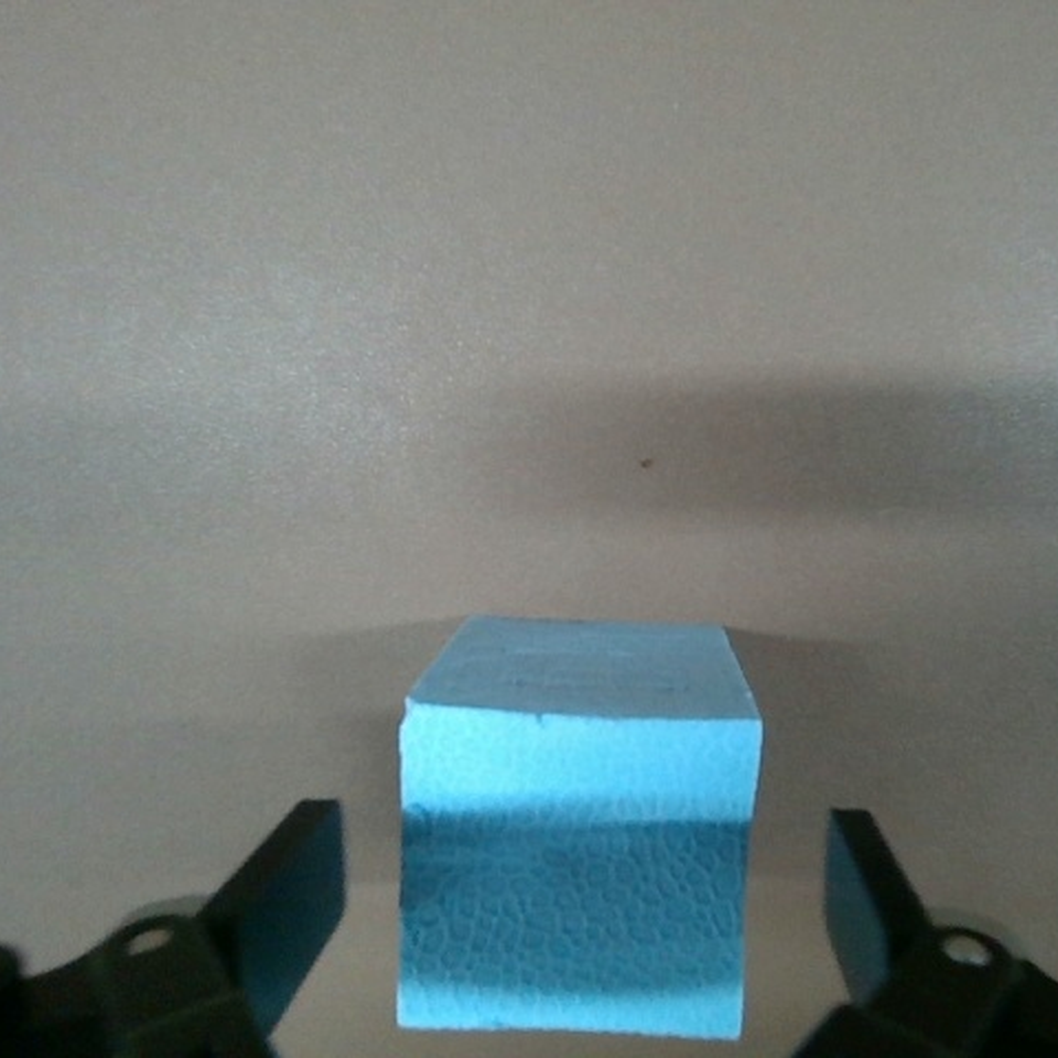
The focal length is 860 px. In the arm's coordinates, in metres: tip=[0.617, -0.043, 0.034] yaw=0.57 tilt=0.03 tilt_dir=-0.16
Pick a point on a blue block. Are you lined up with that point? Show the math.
Blue block: pixel (583, 849)
Going straight down, the gripper lands at: (585, 861)
Gap right in the picture ≈ 0.001 m
Gap up in the picture ≈ 0.015 m
Picture right, in the arm's axes = (cos(yaw), sin(yaw)) = (cos(0.57), sin(0.57)) = (0.842, 0.540)
Picture up, in the arm's axes = (-sin(yaw), cos(yaw)) = (-0.540, 0.842)
Move = gap right · picture right + gap up · picture up = 0.001 · (0.842, 0.540) + 0.015 · (-0.540, 0.842) = (-0.007, 0.013) m
New position = tip + move = (0.617, -0.043) + (-0.007, 0.013) = (0.610, -0.030) m
Distance to move = √((-0.007)² + 0.013²) = 0.015 m
Lined up (within 0.02 m)? 0.015 < 0.02, so yes
